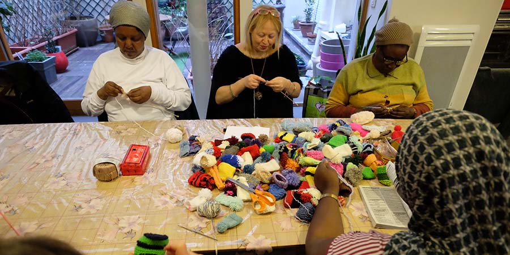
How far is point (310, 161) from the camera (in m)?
1.253
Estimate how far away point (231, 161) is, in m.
1.259
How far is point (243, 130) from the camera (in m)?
1.566
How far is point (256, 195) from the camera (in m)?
1.081
